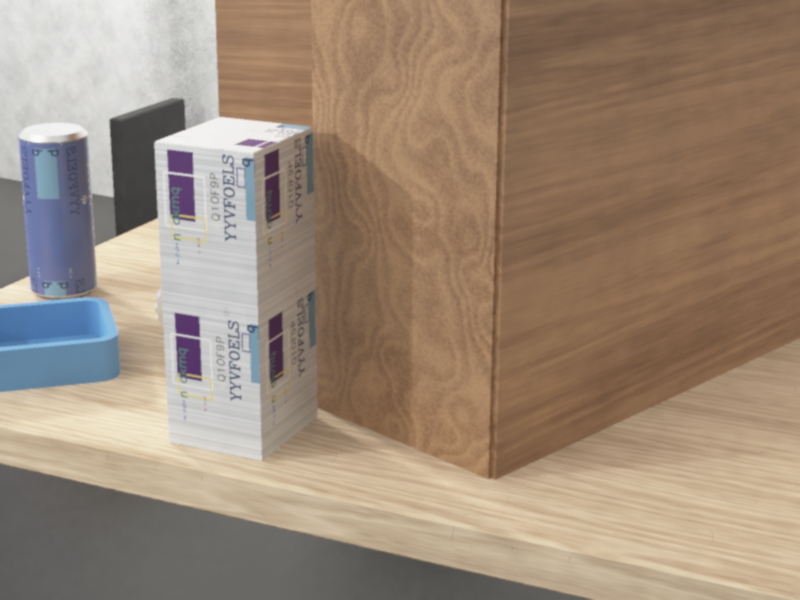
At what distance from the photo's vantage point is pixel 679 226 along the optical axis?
986 mm

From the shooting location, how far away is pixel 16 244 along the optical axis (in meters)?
4.163

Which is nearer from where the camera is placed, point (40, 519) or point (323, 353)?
point (323, 353)

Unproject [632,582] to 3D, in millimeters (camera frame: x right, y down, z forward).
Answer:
(125, 152, 819)

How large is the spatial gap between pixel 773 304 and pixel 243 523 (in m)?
1.666

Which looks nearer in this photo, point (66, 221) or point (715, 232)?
point (715, 232)

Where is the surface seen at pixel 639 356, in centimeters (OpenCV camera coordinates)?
(15.6, 3.7, 98.9)

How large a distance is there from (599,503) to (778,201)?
306 mm

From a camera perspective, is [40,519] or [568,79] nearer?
[568,79]

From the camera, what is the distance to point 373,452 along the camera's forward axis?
0.944 m

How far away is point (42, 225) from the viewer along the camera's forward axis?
1.187 m

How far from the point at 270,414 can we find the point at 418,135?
0.195 meters

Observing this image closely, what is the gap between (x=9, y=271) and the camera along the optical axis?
3.939m

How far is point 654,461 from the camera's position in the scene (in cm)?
93.4

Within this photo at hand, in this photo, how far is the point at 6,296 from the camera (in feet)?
4.002

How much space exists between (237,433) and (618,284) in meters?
0.254

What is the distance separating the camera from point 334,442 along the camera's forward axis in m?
0.958

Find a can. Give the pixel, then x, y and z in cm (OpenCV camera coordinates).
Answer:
(58, 210), at (-26.6, -7.0, 118.3)
